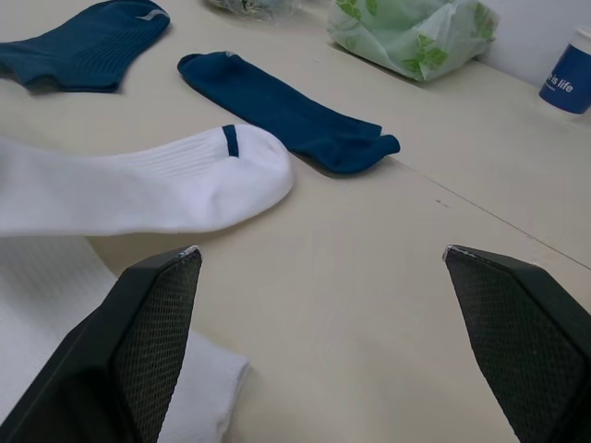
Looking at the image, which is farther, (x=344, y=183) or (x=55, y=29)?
(x=55, y=29)

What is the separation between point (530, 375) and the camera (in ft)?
0.22

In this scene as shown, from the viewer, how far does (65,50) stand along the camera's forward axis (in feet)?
0.99

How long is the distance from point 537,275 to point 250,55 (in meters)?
0.38

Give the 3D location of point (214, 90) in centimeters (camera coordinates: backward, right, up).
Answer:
(-30.9, -6.8, 10.9)

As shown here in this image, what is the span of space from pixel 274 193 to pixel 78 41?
0.25 meters

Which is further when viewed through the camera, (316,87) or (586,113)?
(586,113)

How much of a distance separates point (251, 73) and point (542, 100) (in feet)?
1.32

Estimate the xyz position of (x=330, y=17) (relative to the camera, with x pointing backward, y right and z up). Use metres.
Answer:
(-0.445, 0.045, 0.250)

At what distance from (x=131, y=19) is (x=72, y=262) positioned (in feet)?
1.05

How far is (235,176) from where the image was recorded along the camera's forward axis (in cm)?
22.8

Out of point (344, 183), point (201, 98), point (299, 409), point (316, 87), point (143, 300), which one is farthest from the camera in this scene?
point (316, 87)

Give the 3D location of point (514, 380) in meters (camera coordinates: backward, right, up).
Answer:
(-0.072, 0.045, -0.033)

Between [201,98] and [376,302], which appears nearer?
[376,302]

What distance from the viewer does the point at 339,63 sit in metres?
0.43

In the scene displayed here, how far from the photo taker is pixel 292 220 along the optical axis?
0.22 m

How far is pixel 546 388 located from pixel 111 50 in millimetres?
380

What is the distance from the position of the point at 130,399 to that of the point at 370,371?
0.12m

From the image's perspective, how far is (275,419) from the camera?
0.455 feet

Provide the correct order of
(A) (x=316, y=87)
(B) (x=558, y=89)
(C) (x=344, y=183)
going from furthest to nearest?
1. (B) (x=558, y=89)
2. (A) (x=316, y=87)
3. (C) (x=344, y=183)

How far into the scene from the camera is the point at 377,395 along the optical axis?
15.4 centimetres

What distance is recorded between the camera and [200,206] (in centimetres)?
20.6

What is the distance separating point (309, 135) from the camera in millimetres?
285
